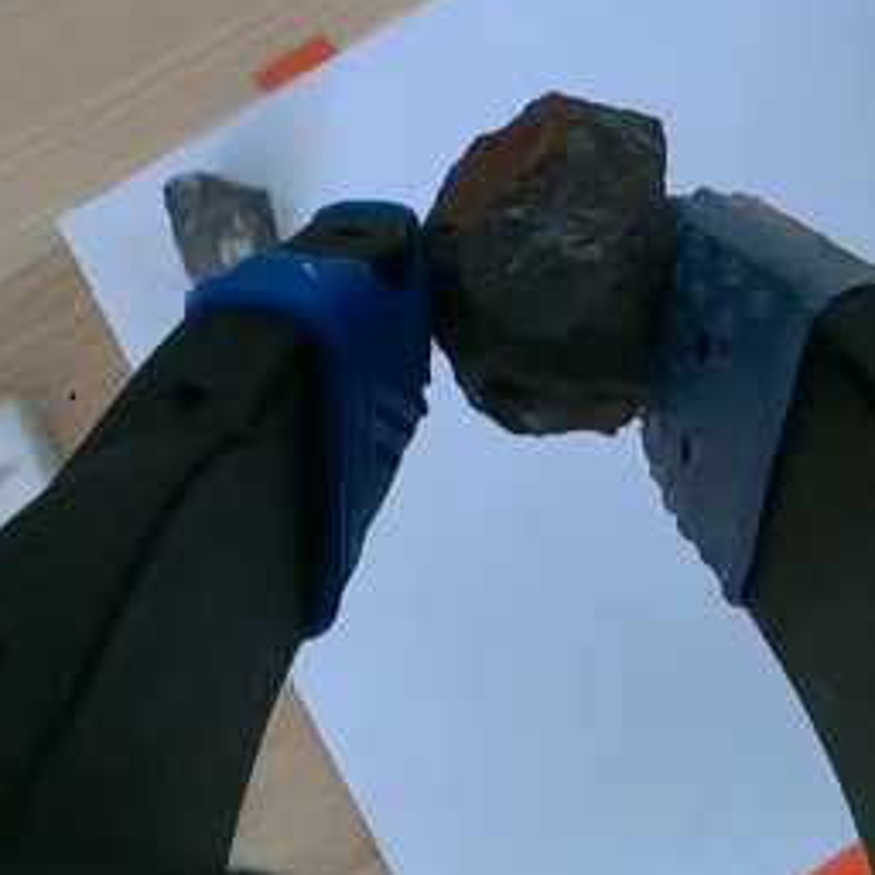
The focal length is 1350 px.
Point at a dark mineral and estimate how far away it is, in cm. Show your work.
Pixel: (552, 227)
Opposite edges: (552, 93), (552, 432)
Apparent size = 432 - 93 = 339 px
Physical size ≈ 3.4 cm
Depth = focal length · physical size / apparent size = 1350 · 3.4 / 339 = 13.5 cm
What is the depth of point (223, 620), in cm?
10.0
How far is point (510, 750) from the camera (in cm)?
25.6
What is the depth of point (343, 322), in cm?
11.4
